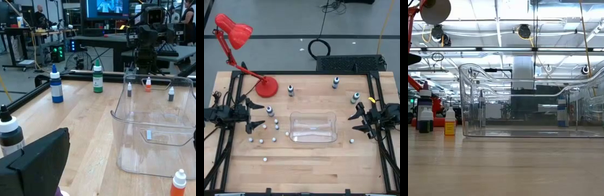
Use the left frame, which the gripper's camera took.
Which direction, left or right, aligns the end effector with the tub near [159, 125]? Easy: right.
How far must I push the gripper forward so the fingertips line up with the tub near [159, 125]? 12.3 centimetres along the approach axis.
